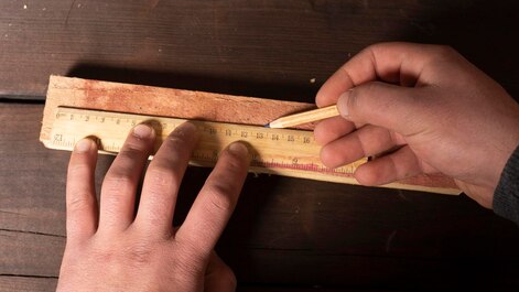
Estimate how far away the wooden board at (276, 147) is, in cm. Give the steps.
Edge pixels: (39, 131), (450, 179)
Physical size ≈ 25.9 cm
Size in the image = √((450 - 39)² + (179 - 131)²) = 414 px
Focal length ≈ 1020 px
Depth = focal length · physical size / size in the image = 1020 · 25.9 / 414 = 63.8 cm
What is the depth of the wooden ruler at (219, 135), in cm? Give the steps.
Edge pixels: (51, 127), (365, 161)
Physical size ≈ 19.5 cm
Size in the image = √((365 - 51)² + (161 - 127)²) = 316 px
Depth = focal length · physical size / size in the image = 1020 · 19.5 / 316 = 62.9 cm
